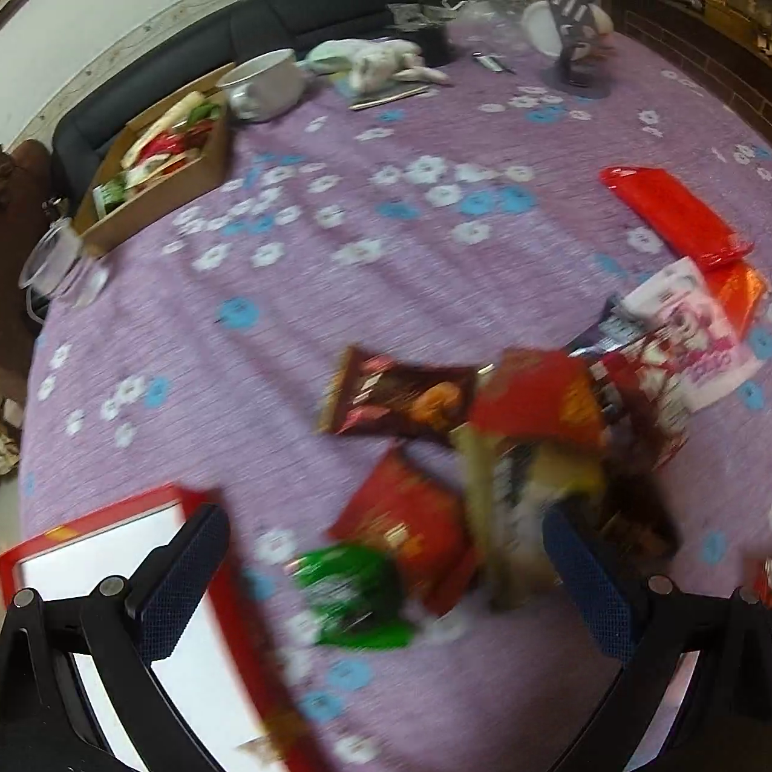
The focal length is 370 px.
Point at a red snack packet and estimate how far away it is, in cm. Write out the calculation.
Pixel: (402, 514)
Endpoints: (395, 562), (449, 489)
Size in pixels = sqrt((449 - 395)^2 + (562 - 489)^2) = 91 px
True size ≈ 3.5 cm
Depth = focal length * true size / size in pixels = 370 * 3.5 / 91 = 14.2 cm
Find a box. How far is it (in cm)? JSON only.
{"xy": [200, 176], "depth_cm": 26.2}
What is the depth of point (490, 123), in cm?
23.8
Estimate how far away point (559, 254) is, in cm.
18.5
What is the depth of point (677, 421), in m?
0.13
